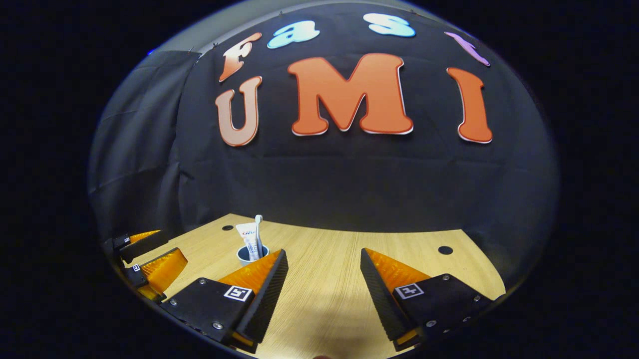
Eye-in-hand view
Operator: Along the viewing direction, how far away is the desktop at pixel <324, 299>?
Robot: About 29.7 cm.
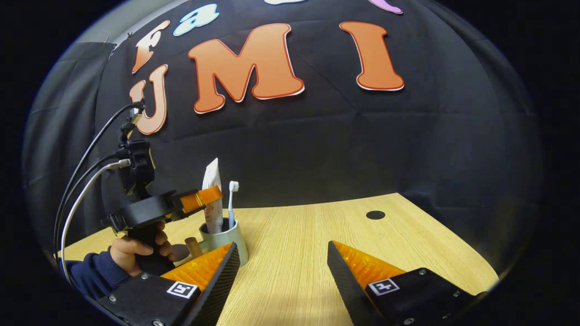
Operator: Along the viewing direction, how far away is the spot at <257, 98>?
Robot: About 49.0 cm.
